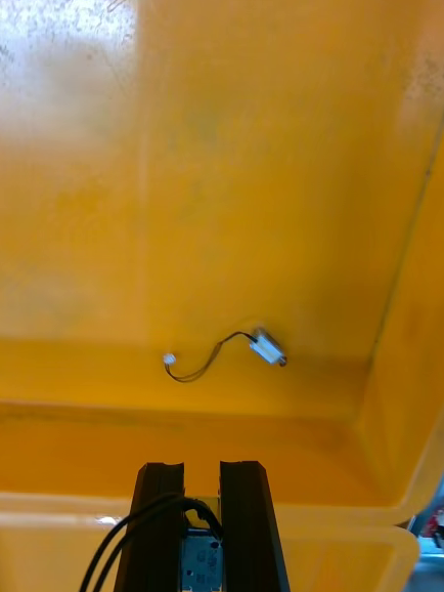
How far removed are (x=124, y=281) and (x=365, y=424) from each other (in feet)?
0.610

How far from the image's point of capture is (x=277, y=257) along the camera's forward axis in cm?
23.4

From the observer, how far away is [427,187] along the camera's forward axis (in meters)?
0.221

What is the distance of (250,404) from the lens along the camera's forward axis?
0.279 meters

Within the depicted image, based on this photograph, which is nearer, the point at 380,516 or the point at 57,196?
the point at 57,196

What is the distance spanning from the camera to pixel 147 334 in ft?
0.825

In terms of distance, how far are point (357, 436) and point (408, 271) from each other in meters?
0.118

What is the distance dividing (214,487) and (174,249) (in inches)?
5.46

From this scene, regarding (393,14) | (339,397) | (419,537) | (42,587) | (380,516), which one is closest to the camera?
(393,14)

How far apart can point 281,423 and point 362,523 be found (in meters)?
0.076

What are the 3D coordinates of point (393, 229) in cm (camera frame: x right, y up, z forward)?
(9.7, 3.8, 23.1)

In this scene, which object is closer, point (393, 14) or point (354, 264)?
point (393, 14)

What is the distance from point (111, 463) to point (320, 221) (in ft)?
0.614

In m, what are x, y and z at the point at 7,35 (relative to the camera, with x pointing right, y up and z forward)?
(-0.099, 0.121, 0.178)

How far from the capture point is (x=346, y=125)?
0.674 feet

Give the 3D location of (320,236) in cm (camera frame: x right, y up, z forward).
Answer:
(5.6, 3.4, 23.0)

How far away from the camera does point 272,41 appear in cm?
18.7

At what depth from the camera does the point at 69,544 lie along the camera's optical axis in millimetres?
334

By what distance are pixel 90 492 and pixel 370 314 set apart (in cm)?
19.4

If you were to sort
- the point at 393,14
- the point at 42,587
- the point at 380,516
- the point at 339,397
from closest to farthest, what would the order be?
1. the point at 393,14
2. the point at 380,516
3. the point at 339,397
4. the point at 42,587

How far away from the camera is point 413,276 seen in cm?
23.2

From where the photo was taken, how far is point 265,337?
24.8 cm

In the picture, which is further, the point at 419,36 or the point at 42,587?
the point at 42,587
